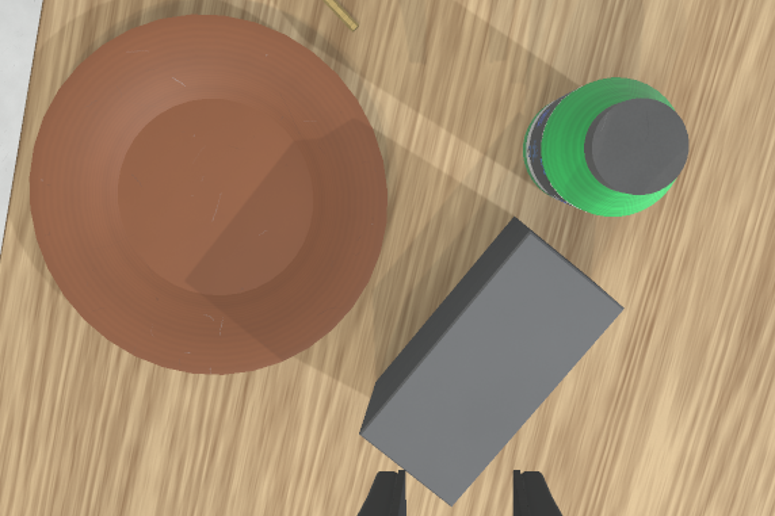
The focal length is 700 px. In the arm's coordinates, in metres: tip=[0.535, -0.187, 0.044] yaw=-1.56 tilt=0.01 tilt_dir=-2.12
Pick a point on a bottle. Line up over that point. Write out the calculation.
Bottle: pixel (607, 146)
Spot straight below the gripper: (455, 365)
Error right in the image: about 0.048 m
Error up in the image: about 0.083 m
Image right, in the arm's axes = (cos(yaw), sin(yaw)) = (cos(-1.56), sin(-1.56)) = (0.011, -1.000)
Image up, in the arm's axes = (-sin(yaw), cos(yaw)) = (1.000, 0.011)
Move = error right * image right + error up * image up = 0.048 * (0.011, -1.000) + 0.083 * (1.000, 0.011) = (0.084, -0.047) m
Goal = tip + move = (0.535, -0.187) + (0.084, -0.047) = (0.619, -0.234) m
Distance to move = sqrt(0.084^2 + (-0.047)^2) = 0.096 m
Lined up already (within 0.02 m)? 0.096 >= 0.02, so no
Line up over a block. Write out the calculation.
Block: pixel (485, 360)
Spot straight below the gripper: (455, 365)
Error right in the image: about 0.012 m
Error up in the image: about 0.002 m
Image right, in the arm's axes = (cos(yaw), sin(yaw)) = (cos(-1.56), sin(-1.56)) = (0.011, -1.000)
Image up, in the arm's axes = (-sin(yaw), cos(yaw)) = (1.000, 0.011)
Move = error right * image right + error up * image up = 0.012 * (0.011, -1.000) + 0.002 * (1.000, 0.011) = (0.002, -0.012) m
Goal = tip + move = (0.535, -0.187) + (0.002, -0.012) = (0.537, -0.199) m
Distance to move = sqrt(0.002^2 + (-0.012)^2) = 0.012 m
Lined up already (within 0.02 m)? 0.012 < 0.02, so yes
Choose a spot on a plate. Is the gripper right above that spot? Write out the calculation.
Plate: pixel (207, 194)
Spot straight below the gripper: (455, 365)
Error right in the image: about -0.115 m
Error up in the image: about 0.065 m
Image right, in the arm's axes = (cos(yaw), sin(yaw)) = (cos(-1.56), sin(-1.56)) = (0.011, -1.000)
Image up, in the arm's axes = (-sin(yaw), cos(yaw)) = (1.000, 0.011)
Move = error right * image right + error up * image up = -0.115 * (0.011, -1.000) + 0.065 * (1.000, 0.011) = (0.064, 0.116) m
Goal = tip + move = (0.535, -0.187) + (0.064, 0.116) = (0.599, -0.071) m
Distance to move = sqrt(0.064^2 + 0.116^2) = 0.132 m
Lined up (within 0.02 m)? 0.132 >= 0.02, so no
